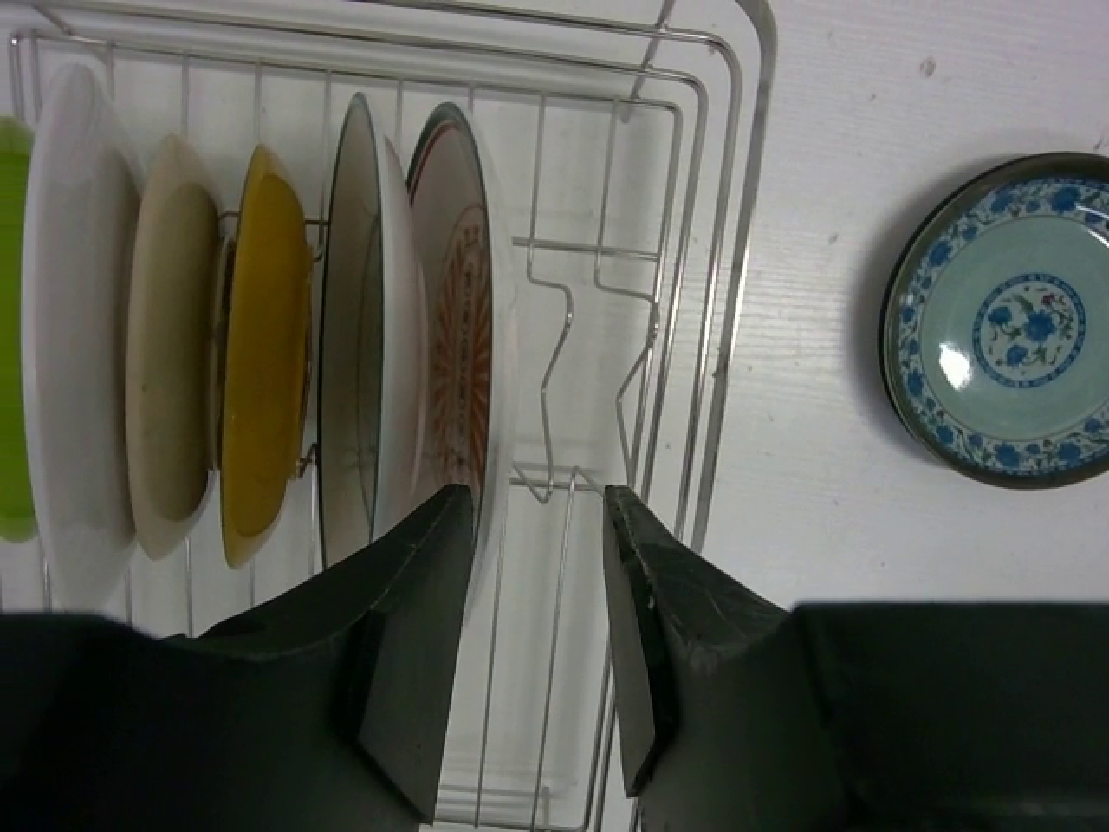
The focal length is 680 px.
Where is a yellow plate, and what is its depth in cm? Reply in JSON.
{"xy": [271, 290], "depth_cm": 19.3}
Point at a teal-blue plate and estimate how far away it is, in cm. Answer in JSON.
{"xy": [995, 312], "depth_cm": 31.3}
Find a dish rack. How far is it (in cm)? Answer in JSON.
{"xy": [621, 125], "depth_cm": 30.7}
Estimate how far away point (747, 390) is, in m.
0.33
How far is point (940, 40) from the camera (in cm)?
29.9
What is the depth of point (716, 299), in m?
0.32
